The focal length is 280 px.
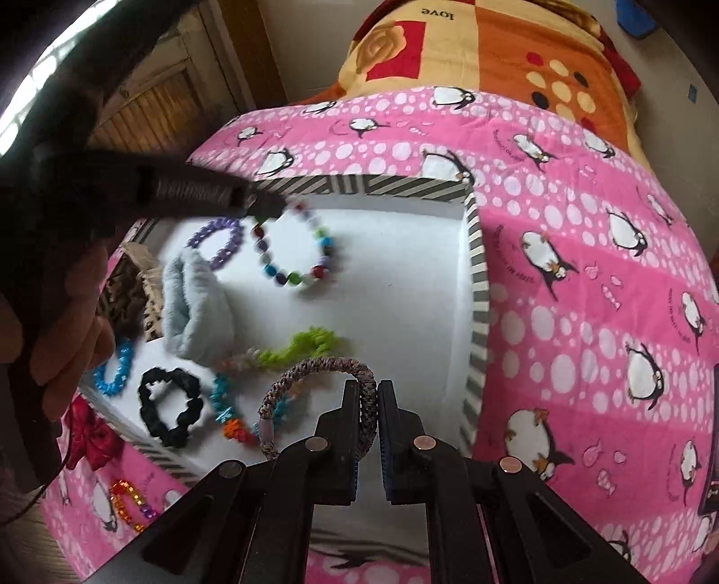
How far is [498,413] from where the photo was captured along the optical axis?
13.7cm

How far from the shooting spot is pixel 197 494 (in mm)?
52

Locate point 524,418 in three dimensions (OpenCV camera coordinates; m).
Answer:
(0.094, 0.057, 0.133)

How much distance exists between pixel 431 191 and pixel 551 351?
0.462 ft

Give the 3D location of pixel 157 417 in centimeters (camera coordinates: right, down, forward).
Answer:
(-14.8, 7.1, 15.1)

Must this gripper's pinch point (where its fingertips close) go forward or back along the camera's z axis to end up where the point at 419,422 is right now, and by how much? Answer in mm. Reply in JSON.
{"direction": "back", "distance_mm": 37}

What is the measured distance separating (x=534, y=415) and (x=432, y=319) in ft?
0.286

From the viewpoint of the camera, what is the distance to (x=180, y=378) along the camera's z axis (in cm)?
15.7

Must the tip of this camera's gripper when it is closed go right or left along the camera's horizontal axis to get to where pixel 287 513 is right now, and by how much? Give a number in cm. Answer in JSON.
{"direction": "left", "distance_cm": 1.8}

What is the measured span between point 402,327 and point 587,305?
0.143 metres

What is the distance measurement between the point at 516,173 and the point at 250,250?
0.254m

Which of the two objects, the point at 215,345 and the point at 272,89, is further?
the point at 272,89

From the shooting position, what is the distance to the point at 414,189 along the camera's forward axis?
18.9cm

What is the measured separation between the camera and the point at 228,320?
170mm

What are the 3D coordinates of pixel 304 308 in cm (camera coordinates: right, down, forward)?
(-3.9, -0.7, 18.2)

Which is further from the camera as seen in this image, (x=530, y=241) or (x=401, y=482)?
(x=530, y=241)

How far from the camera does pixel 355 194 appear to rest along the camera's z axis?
206 millimetres

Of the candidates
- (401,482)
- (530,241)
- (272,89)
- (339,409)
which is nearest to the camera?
(401,482)

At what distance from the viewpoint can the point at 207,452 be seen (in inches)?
5.62

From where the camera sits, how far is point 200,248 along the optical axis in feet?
0.759

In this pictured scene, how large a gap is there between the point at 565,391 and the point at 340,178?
0.219 meters

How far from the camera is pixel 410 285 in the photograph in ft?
0.590

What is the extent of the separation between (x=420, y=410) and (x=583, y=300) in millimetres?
148

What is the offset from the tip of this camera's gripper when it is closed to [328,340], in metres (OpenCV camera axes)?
(-0.021, -0.024, 0.032)

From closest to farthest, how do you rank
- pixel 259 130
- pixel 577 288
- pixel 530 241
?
pixel 577 288, pixel 530 241, pixel 259 130

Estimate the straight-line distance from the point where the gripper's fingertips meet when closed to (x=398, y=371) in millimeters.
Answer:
33
